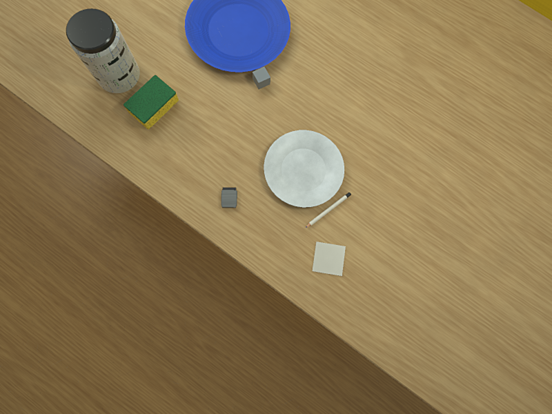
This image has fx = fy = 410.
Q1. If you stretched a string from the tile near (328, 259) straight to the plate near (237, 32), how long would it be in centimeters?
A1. ~50.3 cm

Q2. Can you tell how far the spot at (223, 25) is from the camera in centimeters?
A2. ~84.9 cm

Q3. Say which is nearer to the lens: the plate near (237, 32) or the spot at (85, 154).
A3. the plate near (237, 32)

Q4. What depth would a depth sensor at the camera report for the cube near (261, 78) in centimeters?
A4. ~80.2 cm

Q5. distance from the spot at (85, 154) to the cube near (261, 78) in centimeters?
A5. ~105.1 cm

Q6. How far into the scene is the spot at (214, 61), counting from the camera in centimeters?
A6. ~81.7 cm

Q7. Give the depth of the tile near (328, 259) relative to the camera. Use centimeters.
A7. ~75.4 cm

